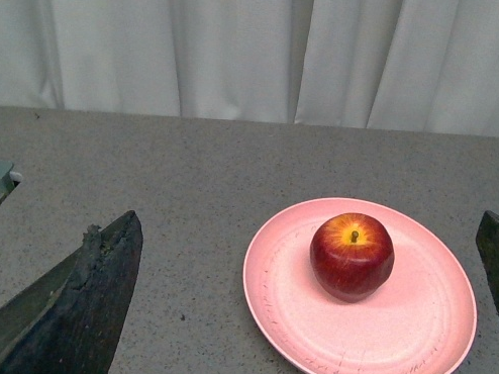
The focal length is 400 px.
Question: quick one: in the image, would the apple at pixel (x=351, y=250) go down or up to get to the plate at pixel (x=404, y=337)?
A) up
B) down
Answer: B

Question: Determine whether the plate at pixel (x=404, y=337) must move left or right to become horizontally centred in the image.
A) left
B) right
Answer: A

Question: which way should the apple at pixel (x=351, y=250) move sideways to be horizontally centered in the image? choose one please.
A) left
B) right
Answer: A

